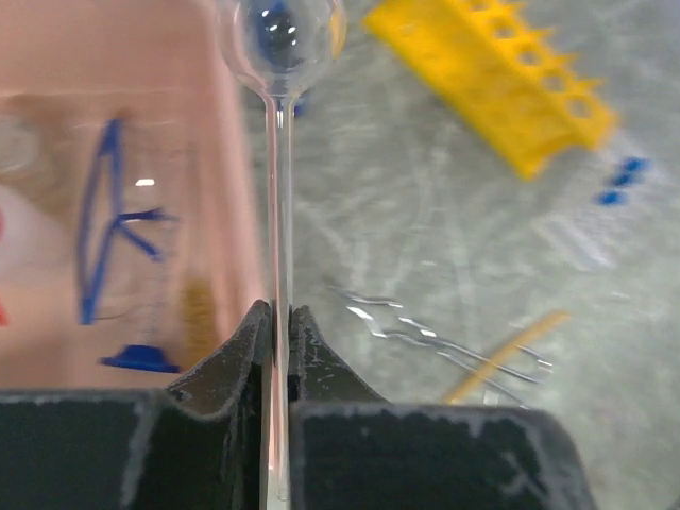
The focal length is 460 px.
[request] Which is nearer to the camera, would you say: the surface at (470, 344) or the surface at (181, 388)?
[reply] The closer one is the surface at (181, 388).
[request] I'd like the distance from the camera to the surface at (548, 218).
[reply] Roughly 19.3 inches.
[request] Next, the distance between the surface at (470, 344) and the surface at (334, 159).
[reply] Somewhere around 8.5 inches.
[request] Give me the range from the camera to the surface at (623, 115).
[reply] Roughly 21.3 inches.
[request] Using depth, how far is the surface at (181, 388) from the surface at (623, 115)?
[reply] 23.9 inches or so.
